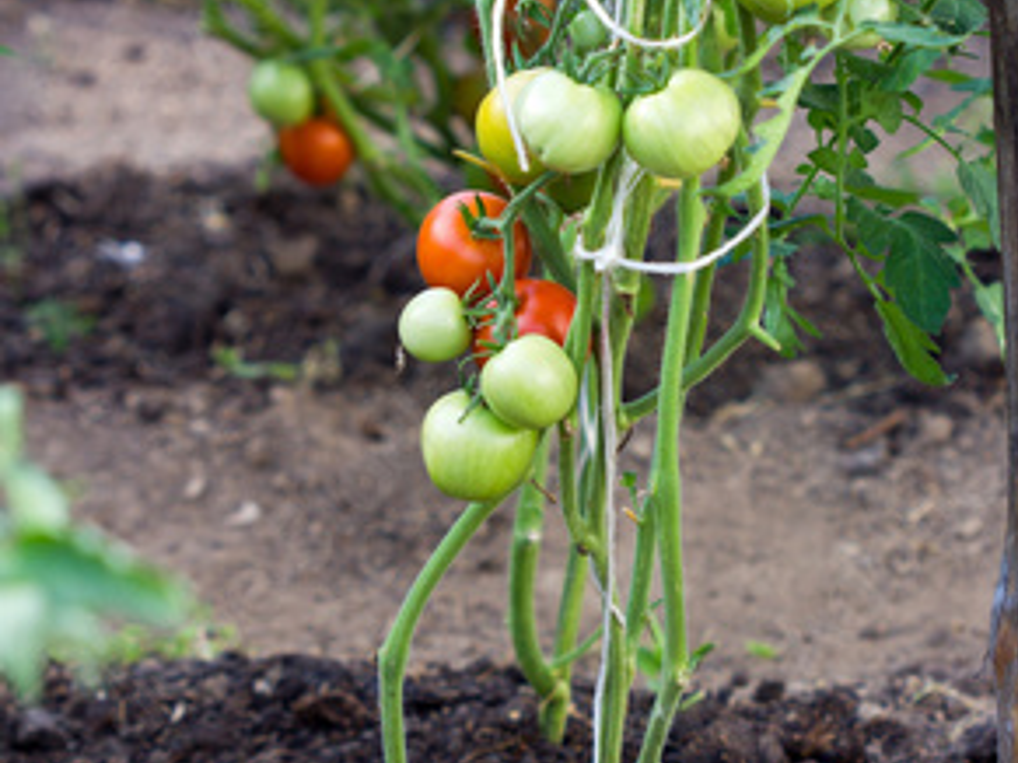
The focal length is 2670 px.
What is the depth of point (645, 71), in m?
1.471
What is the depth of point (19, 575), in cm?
93.9
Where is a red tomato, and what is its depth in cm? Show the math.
Position in the image: (463, 246)
Opposite edges: (418, 246), (526, 239)
Apparent size = √((526 − 418)² + (246 − 239)²) = 108 px
Physical size ≈ 6.3 cm
Depth = focal length × physical size ÷ apparent size = 2670 × 6.3 ÷ 108 = 155.8 cm
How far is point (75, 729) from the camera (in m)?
2.053
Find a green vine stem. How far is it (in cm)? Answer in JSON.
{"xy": [400, 757], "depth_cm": 156.8}
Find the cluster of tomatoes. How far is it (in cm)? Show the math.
Position in the image: (495, 344)
Opposite edges: (477, 194), (498, 498)
Apparent size = √((498 − 477)² + (498 − 194)²) = 305 px
Physical size ≈ 17.0 cm
Depth = focal length × physical size ÷ apparent size = 2670 × 17.0 ÷ 305 = 148.8 cm
